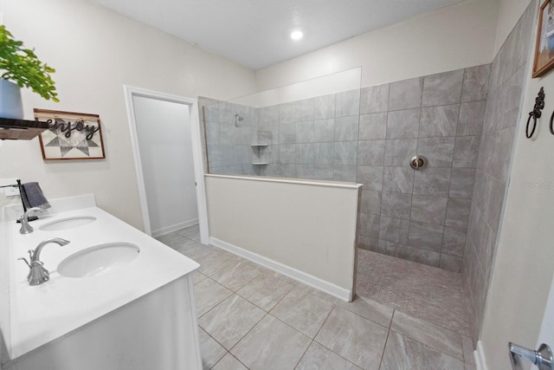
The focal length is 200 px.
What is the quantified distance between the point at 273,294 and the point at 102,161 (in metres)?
2.11

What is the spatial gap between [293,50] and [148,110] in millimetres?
2364

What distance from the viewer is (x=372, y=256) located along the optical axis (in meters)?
2.57

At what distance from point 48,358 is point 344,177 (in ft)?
5.99

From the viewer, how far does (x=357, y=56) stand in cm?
248

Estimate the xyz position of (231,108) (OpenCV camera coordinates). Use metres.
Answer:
(-0.63, -1.06, 2.82)

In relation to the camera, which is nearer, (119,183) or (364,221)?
(119,183)

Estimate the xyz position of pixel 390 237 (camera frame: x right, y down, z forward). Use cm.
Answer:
(142, 66, 252)

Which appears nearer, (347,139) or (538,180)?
(538,180)

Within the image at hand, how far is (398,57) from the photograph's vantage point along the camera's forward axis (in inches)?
87.8

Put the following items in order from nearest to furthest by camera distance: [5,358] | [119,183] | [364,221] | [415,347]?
1. [5,358]
2. [415,347]
3. [119,183]
4. [364,221]

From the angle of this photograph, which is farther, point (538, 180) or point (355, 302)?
point (355, 302)

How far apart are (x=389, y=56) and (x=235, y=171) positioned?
2.27 metres

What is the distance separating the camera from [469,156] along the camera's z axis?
6.50ft

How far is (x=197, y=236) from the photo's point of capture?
3.33 meters

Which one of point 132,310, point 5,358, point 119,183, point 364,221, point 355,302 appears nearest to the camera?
point 5,358

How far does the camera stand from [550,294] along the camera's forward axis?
16.0 inches

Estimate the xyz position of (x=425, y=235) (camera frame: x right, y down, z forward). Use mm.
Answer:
(1680, 568, 2293)

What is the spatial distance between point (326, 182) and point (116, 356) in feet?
5.38

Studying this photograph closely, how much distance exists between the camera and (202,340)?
4.76 feet

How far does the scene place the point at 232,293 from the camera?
6.31 ft

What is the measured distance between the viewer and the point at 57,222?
1.60 m

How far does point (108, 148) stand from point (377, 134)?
116 inches
